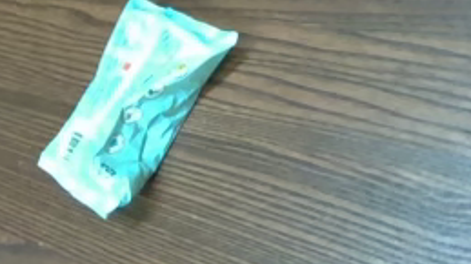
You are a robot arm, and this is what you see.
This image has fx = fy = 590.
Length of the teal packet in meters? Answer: approximately 0.125 m
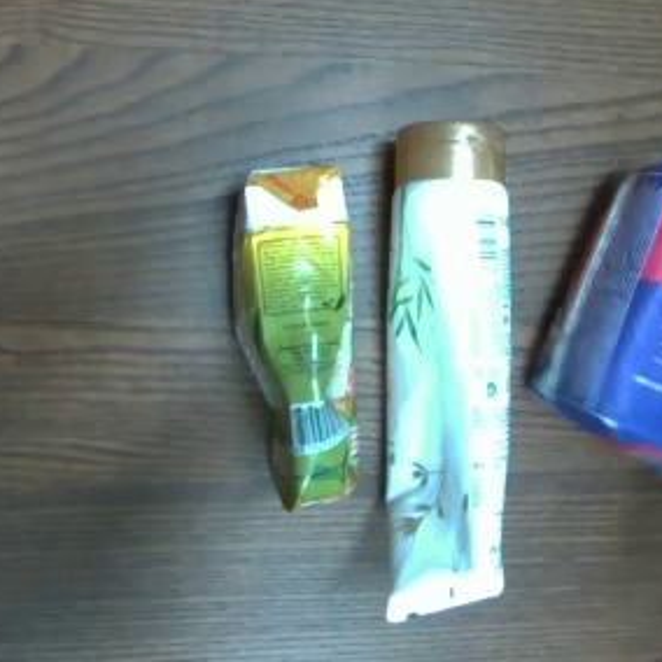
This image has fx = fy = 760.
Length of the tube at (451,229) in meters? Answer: approximately 0.196 m
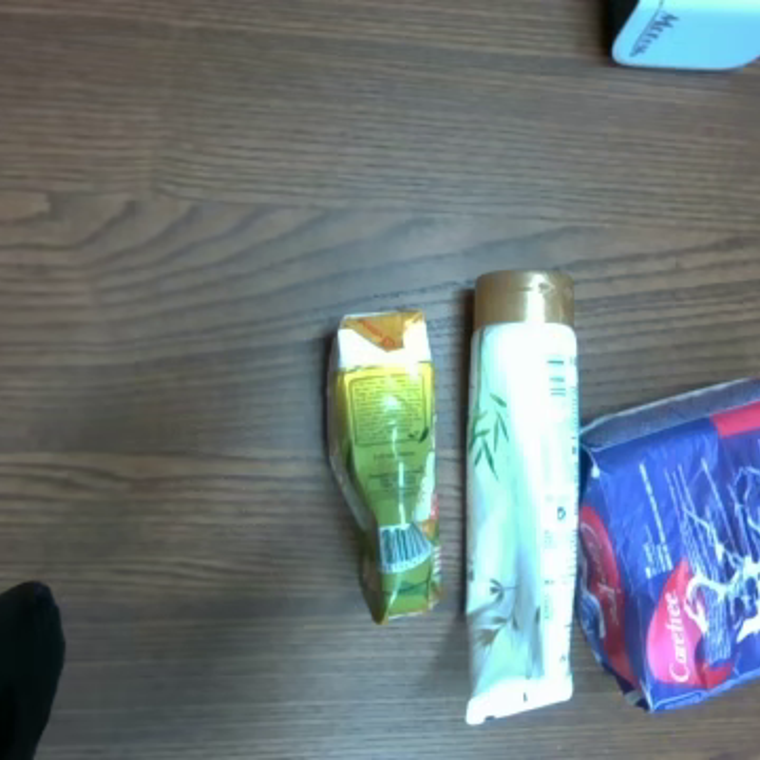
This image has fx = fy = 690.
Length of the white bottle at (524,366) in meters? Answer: approximately 0.195 m
